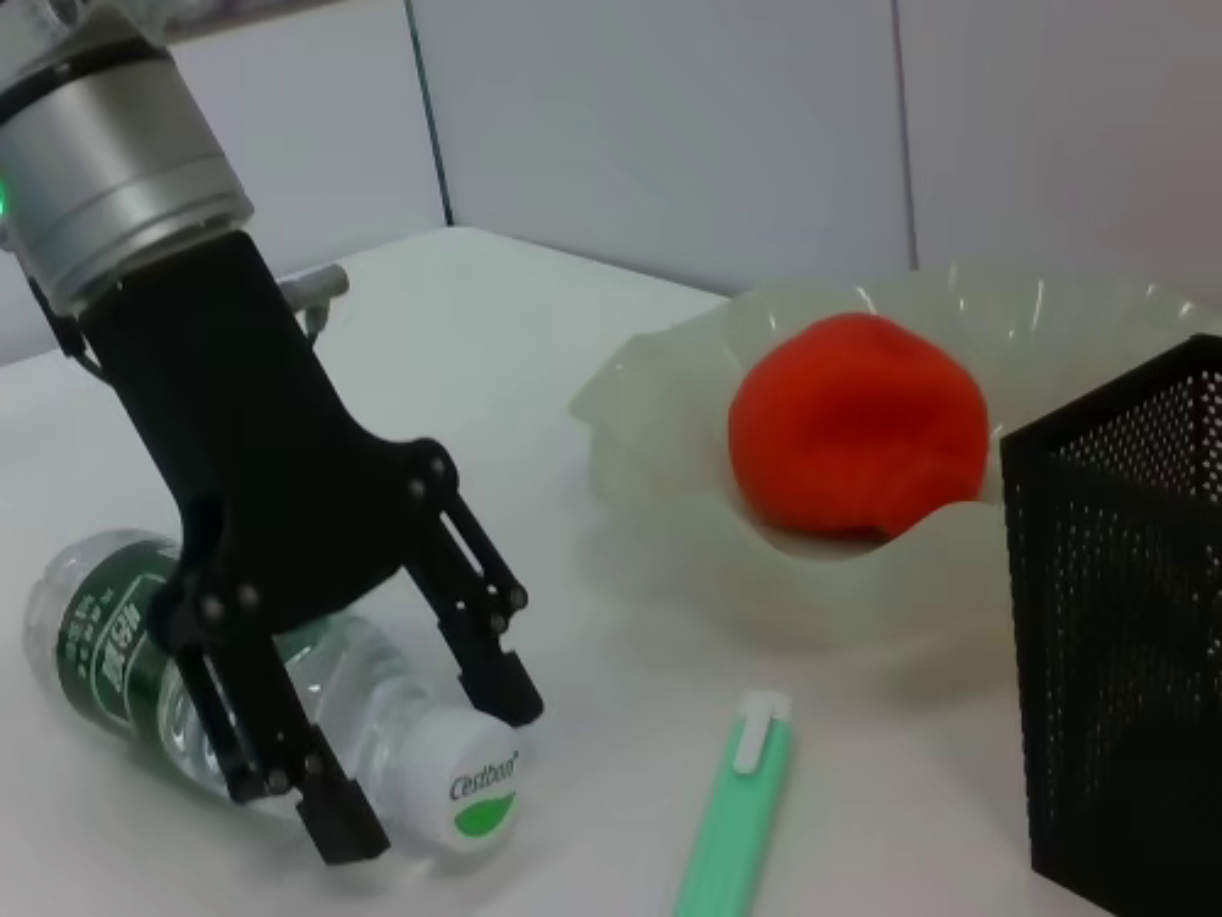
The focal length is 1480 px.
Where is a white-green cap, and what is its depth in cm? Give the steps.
Position in the image: (465, 769)
Endpoints: (447, 847), (472, 710)
Apparent size = √((472 − 447)² + (847 − 710)²) = 139 px
True size ≈ 3.2 cm
Depth = focal length × true size ÷ apparent size = 1480 × 3.2 ÷ 139 = 34.1 cm
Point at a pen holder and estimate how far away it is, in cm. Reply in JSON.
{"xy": [1101, 842], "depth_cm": 31.6}
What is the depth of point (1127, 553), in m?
0.283
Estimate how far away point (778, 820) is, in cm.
37.4
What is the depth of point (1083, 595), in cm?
29.4
